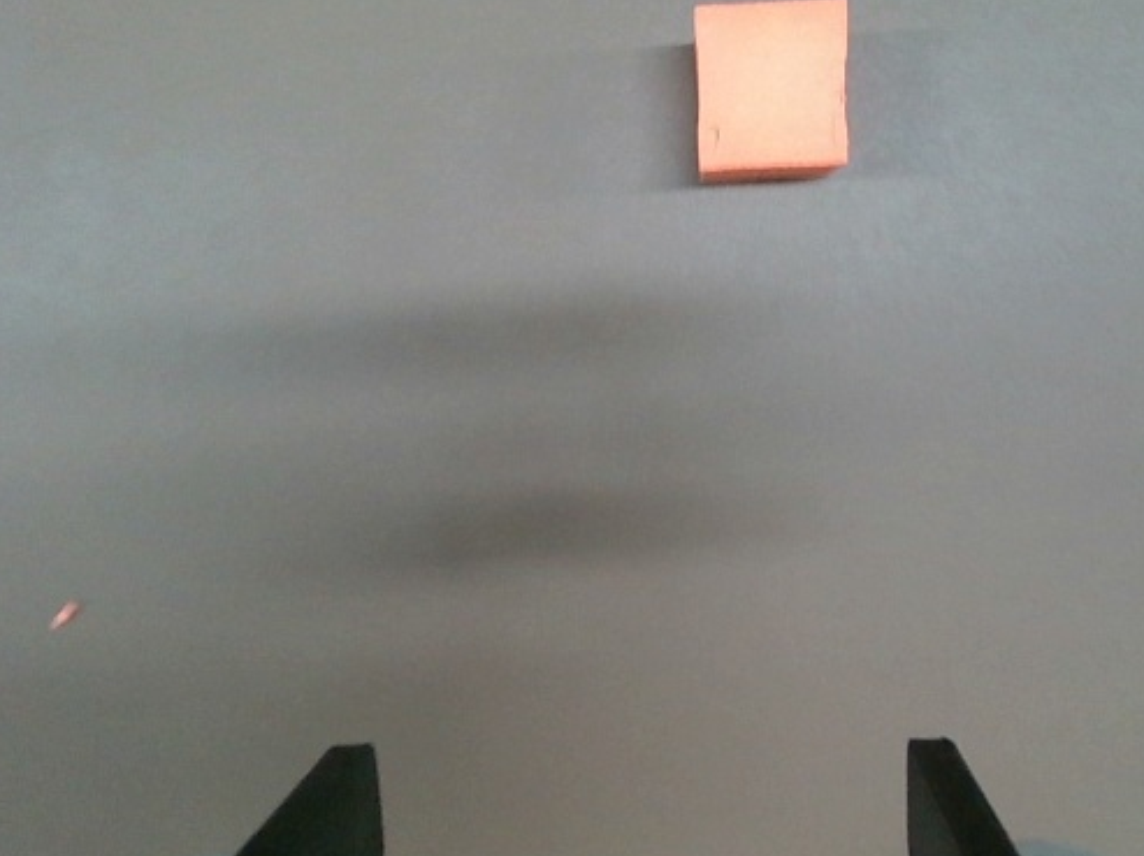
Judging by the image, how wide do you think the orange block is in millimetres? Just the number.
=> 60
